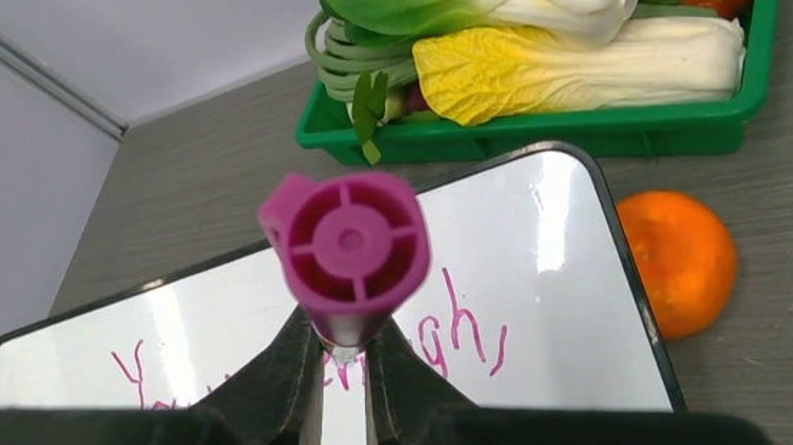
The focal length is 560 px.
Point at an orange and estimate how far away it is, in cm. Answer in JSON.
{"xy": [683, 246], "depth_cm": 30.0}
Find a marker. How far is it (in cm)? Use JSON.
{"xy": [348, 239], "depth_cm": 5.9}
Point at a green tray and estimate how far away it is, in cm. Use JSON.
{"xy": [702, 128], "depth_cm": 32.9}
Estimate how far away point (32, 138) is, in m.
0.854
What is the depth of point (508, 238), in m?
0.276
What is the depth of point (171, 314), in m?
0.342
